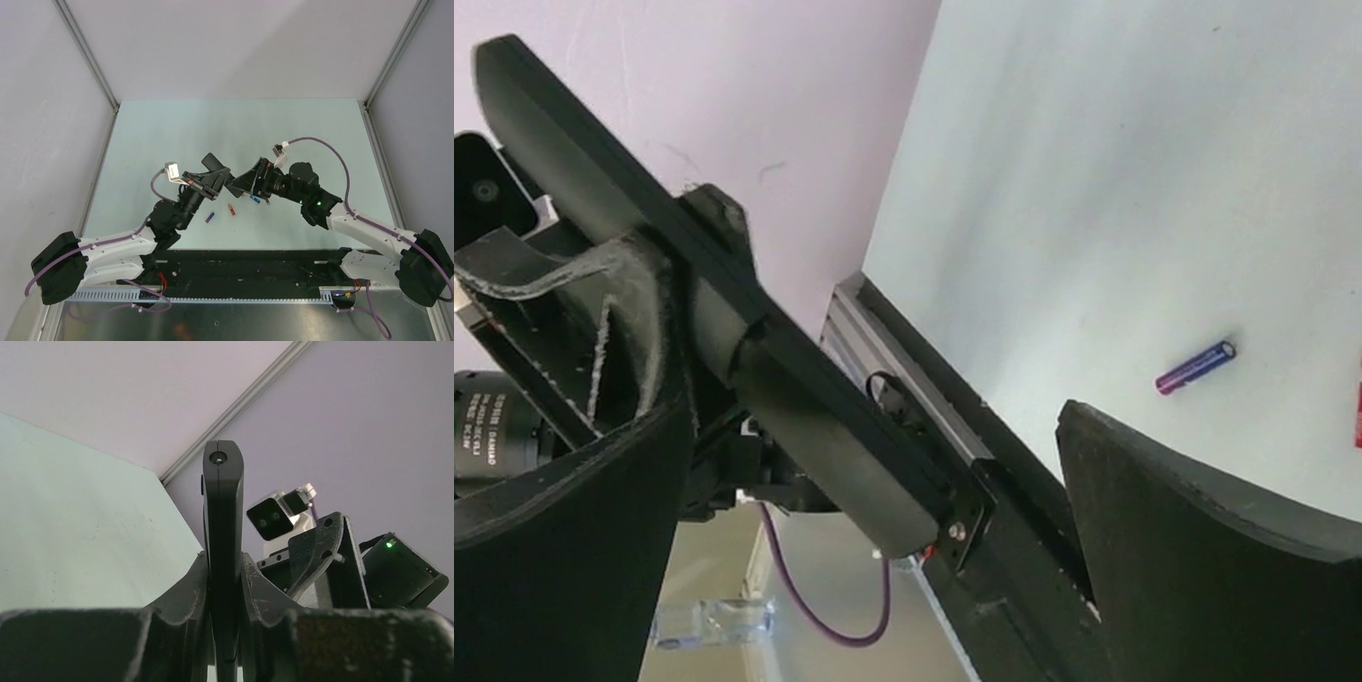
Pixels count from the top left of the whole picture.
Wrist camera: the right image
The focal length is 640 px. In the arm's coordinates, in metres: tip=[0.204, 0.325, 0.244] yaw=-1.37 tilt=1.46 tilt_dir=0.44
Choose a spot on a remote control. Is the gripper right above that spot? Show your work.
Remote control: at (809, 404)
Spot straight below the gripper: (874, 414)
Offset right in the picture: about 0.011 m (measured parallel to the ground, though from here the point appears left of the landing spot)
Offset up in the picture: about -0.003 m
Picture right, in the arm's axes = (cos(yaw), sin(yaw)) = (cos(-1.37), sin(-1.37)) = (0.199, -0.980)
Picture up, in the arm's axes = (-sin(yaw), cos(yaw)) = (0.980, 0.199)
Move = offset right * picture right + offset up * picture up = 0.011 * (0.199, -0.980) + (-0.003) * (0.980, 0.199) = (-0.001, -0.011) m
Goal = tip + move = (0.204, 0.325) + (-0.001, -0.011) = (0.203, 0.314) m
Length of the move = sqrt((-0.001)^2 + (-0.011)^2) = 0.011 m
Lined up (within 0.02 m)? 0.011 < 0.02, so yes
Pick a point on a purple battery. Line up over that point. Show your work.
Purple battery: at (1195, 367)
Spot straight below the gripper: (874, 414)
Offset right in the picture: about -0.067 m (measured parallel to the ground, though from here the point appears right of the landing spot)
Offset up in the picture: about 0.072 m
Picture right, in the arm's axes = (cos(yaw), sin(yaw)) = (cos(-1.37), sin(-1.37)) = (0.199, -0.980)
Picture up, in the arm's axes = (-sin(yaw), cos(yaw)) = (0.980, 0.199)
Move = offset right * picture right + offset up * picture up = -0.067 * (0.199, -0.980) + 0.072 * (0.980, 0.199) = (0.057, 0.080) m
Goal = tip + move = (0.204, 0.325) + (0.057, 0.080) = (0.261, 0.405) m
Length of the move = sqrt(0.057^2 + 0.080^2) = 0.098 m
Lined up before moving (within 0.02 m)? 0.098 >= 0.02, so no
